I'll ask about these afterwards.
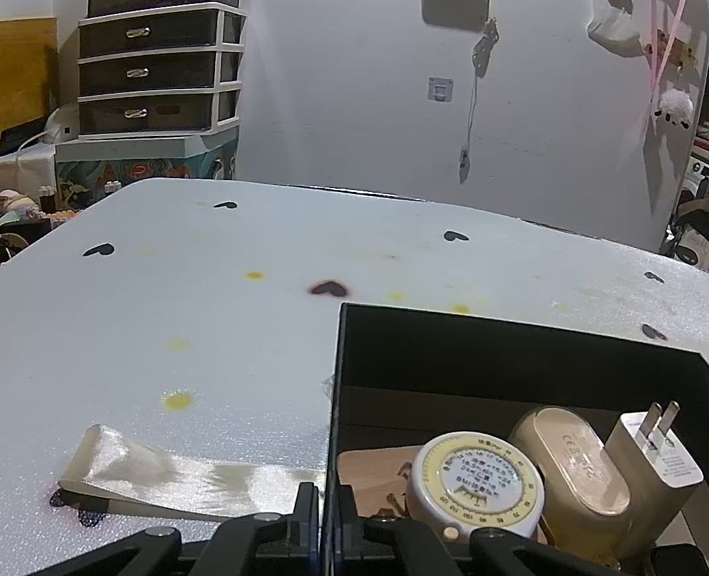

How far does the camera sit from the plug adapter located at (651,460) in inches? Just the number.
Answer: 6.3
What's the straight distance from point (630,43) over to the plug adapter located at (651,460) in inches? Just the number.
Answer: 44.0
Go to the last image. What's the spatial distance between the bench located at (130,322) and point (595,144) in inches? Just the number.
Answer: 43.1
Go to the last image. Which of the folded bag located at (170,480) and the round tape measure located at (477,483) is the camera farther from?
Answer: folded bag
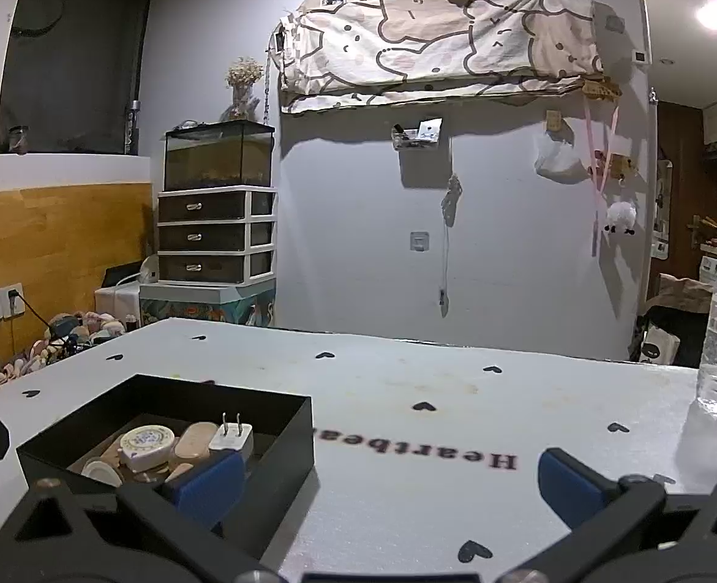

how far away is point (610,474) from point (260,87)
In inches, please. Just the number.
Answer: 54.5
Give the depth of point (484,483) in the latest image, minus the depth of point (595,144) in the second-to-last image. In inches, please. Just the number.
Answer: -27.1
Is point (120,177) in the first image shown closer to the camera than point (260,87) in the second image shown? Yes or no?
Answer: yes
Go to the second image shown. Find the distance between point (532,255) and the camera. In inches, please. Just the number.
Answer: 46.3
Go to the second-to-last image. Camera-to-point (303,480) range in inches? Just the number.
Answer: 7.7
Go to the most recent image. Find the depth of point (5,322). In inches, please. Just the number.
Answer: 38.1
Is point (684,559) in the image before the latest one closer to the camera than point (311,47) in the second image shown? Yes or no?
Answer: yes
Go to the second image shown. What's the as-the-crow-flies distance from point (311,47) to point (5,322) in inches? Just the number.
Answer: 46.1
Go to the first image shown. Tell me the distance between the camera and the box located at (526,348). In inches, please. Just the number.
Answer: 8.3
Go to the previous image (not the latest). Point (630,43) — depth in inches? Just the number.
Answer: 35.7
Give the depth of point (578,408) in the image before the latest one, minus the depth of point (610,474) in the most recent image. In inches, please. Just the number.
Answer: -4.6
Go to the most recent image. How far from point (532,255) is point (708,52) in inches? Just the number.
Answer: 68.5
